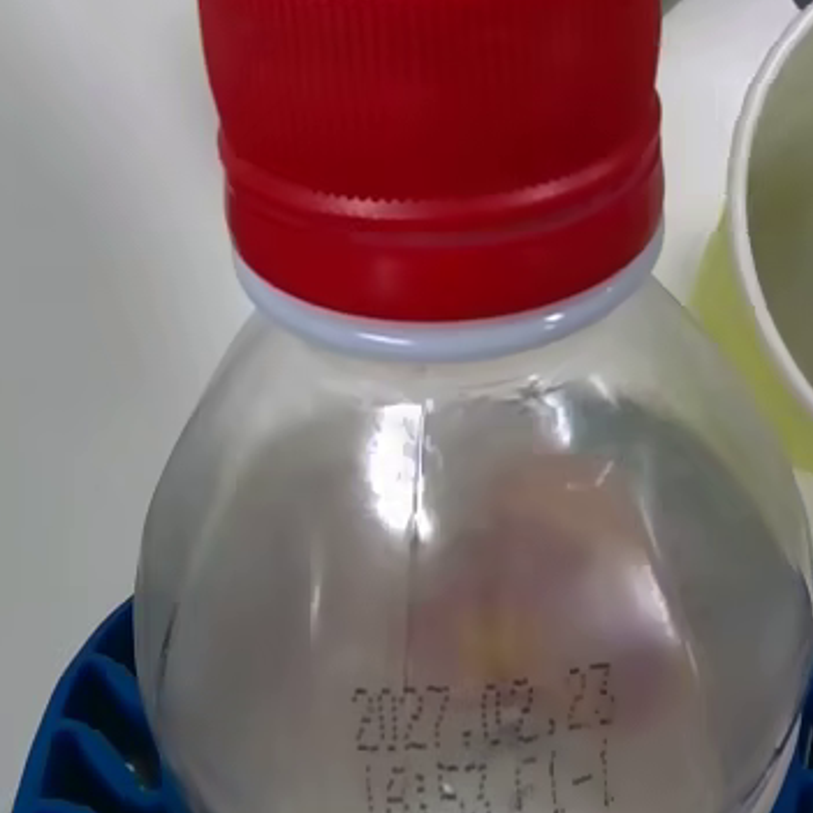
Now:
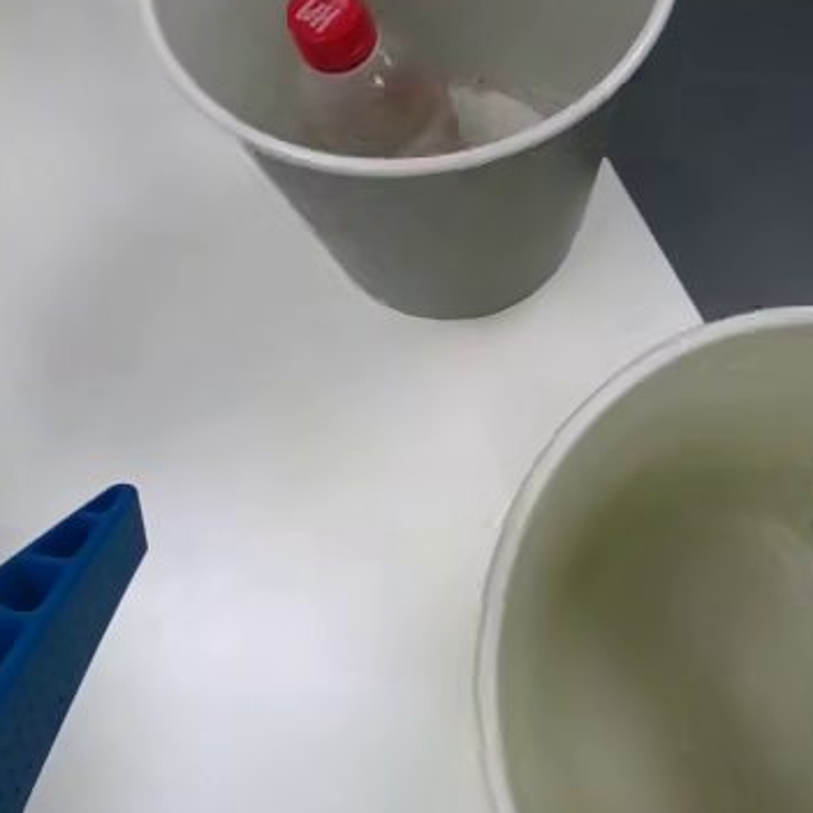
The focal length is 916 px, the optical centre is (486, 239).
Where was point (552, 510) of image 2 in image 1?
[768, 123]
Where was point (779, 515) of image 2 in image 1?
out of view
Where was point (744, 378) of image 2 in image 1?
out of view
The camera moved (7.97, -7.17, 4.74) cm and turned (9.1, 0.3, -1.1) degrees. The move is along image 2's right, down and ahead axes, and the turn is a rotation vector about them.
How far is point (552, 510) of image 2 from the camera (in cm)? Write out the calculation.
Same point in image 1: (768, 123)
Lens distortion: small
Corrected for the turn = (768, 123) rotated by (-9.1, -0.3, 1.1) degrees = (762, 275)
Parallax in y = 275 - 510 = -235 px
Pixels from centre = 275 - 239 = 36 px
Depth = (focal length * move down - pixels from centre * move ahead) / parallax = (916 * (-7.17) - 36 * 4.74) / (-235) = (-6567.72 - 170.64) / (-235) = -6738.36 / (-235) = 28.7 cm
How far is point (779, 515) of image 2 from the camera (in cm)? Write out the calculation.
Same point in image 1: out of view, so can't triangulate
Depth by eye: about 45.2 cm
